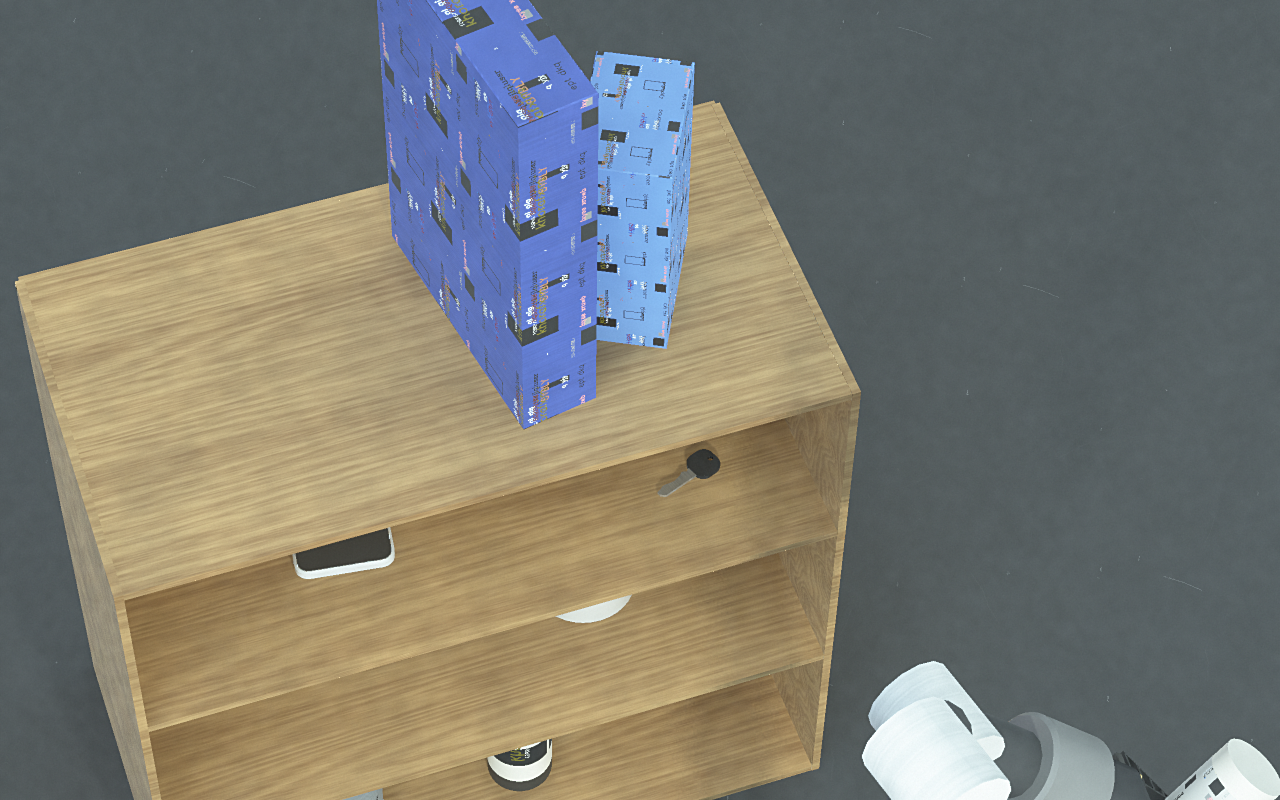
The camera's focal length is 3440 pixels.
distance from the key seen at (695, 469) to the box seen at (641, 193) in centimeters? Roughly is fine. Number only.

31

Is the box seen at (641, 193) at less than 160 cm from the camera?

No

I want to know how far pixel (846, 168) is from the camera. Use centimeters. Roughly is fine. Number only.

301

From the camera, how far is pixel (789, 390) in centimeters? Roughly is fine. Number only.

226

